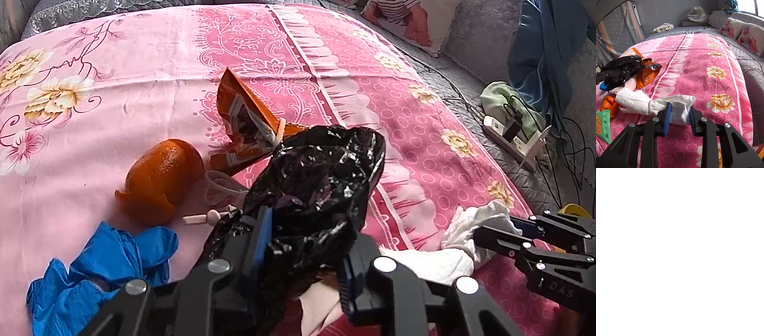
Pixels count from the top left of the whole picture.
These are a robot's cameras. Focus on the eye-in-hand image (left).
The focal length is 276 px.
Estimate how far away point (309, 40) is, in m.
0.387
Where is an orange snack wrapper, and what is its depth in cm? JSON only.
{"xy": [246, 119], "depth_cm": 19.4}
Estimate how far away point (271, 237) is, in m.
0.097
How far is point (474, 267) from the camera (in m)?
0.169
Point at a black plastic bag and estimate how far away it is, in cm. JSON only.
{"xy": [317, 187], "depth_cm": 11.0}
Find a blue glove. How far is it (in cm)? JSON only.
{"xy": [89, 285], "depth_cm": 9.9}
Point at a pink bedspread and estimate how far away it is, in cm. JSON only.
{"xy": [130, 74], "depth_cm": 26.3}
